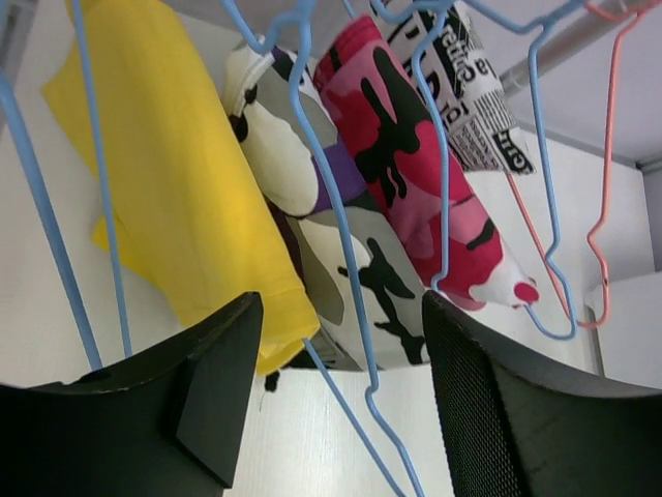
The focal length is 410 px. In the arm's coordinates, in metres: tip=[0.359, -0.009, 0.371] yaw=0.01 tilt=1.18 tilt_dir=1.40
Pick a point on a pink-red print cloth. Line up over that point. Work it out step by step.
Pink-red print cloth: pixel (383, 119)
Where the gripper would land: (273, 322)
Gap right in the picture ≈ 0.088 m
Gap up in the picture ≈ 0.168 m
Picture right, in the arm's axes = (cos(yaw), sin(yaw)) = (cos(0.01), sin(0.01)) = (1.000, 0.010)
Picture up, in the arm's axes = (-sin(yaw), cos(yaw)) = (-0.010, 1.000)
Move = gap right * picture right + gap up * picture up = 0.088 * (1.000, 0.010) + 0.168 * (-0.010, 1.000) = (0.086, 0.169) m
Target = tip + move = (0.359, -0.009) + (0.086, 0.169) = (0.445, 0.160) m
Distance to move = sqrt(0.086^2 + 0.169^2) = 0.190 m
Lined up to begin with (within 0.02 m)? 0.190 >= 0.02, so no
